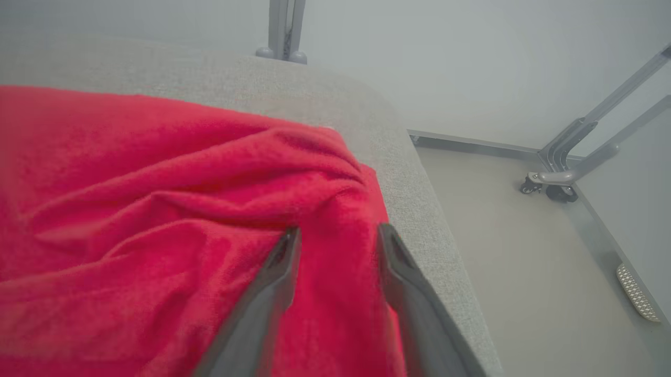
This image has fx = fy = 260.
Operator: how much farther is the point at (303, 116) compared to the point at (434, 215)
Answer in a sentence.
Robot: The distance from the camera to the point at (303, 116) exceeds that to the point at (434, 215) by 0.045 m.
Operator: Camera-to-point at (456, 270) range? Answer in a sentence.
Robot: The point at (456, 270) has a depth from the camera of 0.187 m.
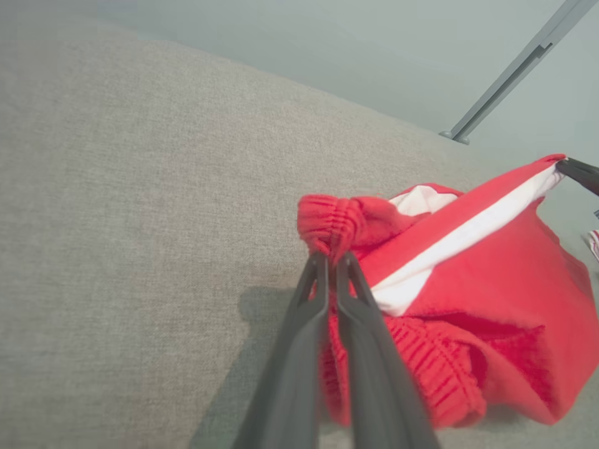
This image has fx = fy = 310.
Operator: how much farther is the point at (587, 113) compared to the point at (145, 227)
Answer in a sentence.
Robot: The distance from the camera to the point at (587, 113) exceeds that to the point at (145, 227) by 0.598 m.
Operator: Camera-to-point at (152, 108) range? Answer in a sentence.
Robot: The point at (152, 108) has a depth from the camera of 0.219 m.
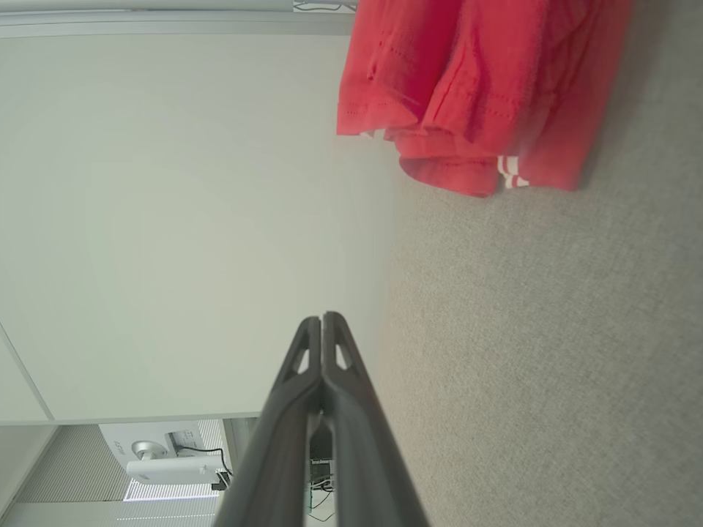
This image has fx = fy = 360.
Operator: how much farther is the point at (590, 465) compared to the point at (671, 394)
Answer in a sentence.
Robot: The distance from the camera to the point at (590, 465) exceeds that to the point at (671, 394) by 0.030 m.
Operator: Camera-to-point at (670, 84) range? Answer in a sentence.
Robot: The point at (670, 84) has a depth from the camera of 0.133 m.
